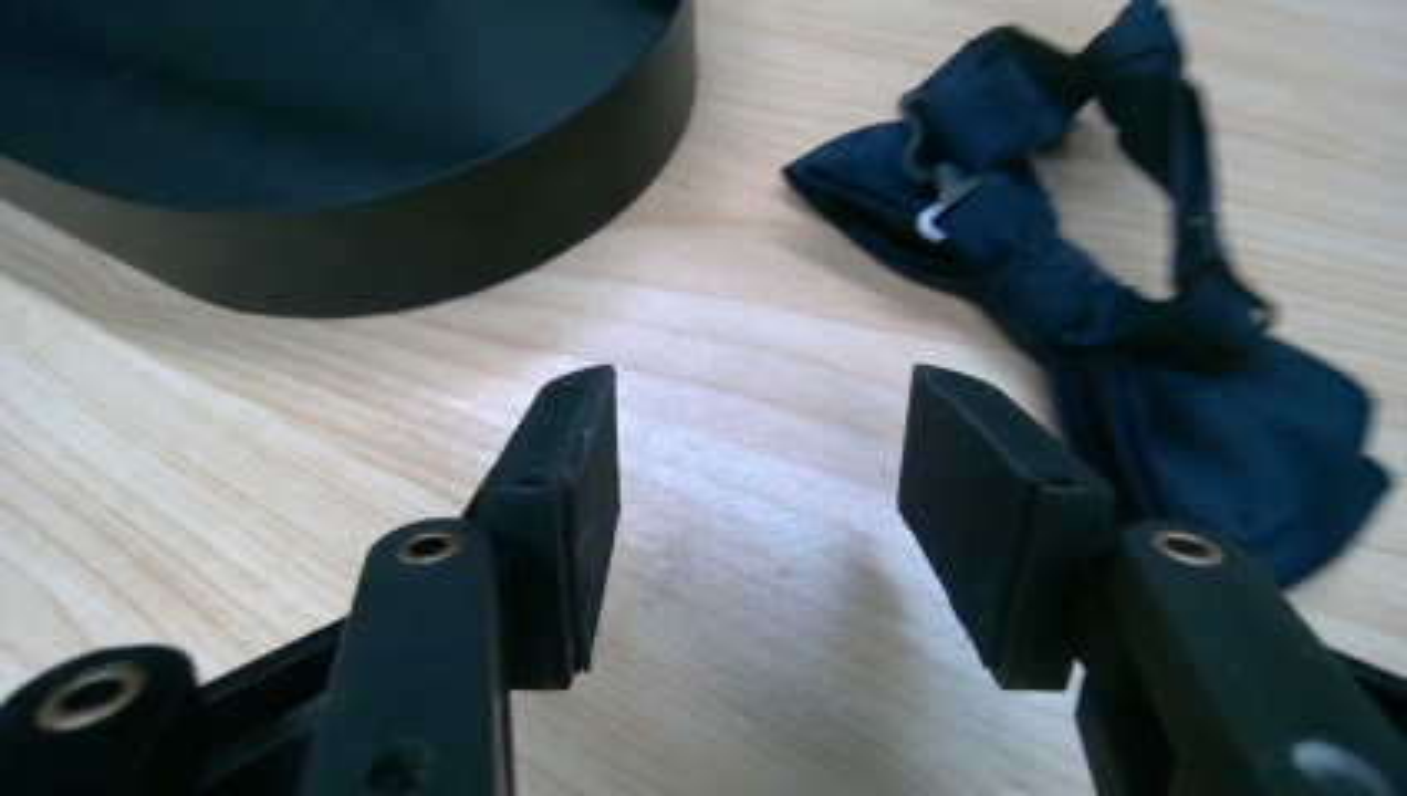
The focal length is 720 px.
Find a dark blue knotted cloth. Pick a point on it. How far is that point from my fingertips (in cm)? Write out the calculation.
Where the fingertips would meet: at (759, 439), depth ≈ 11.2 cm
Dark blue knotted cloth: at (1212, 419), depth ≈ 11.5 cm
Ahead = object depth - fingertip depth = 11.5 - 11.2 = 0.3 cm
Right of the fingertips ≈ 7.3 cm
Down from the fingertips ≈ -0.3 cm
Total distance = √(ahead² + right² + down²) = √(0.3² + 7.3² + (-0.3)²) = 7.3 cm
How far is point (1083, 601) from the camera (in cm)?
7.0
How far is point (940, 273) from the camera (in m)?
0.142
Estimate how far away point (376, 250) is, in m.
0.131
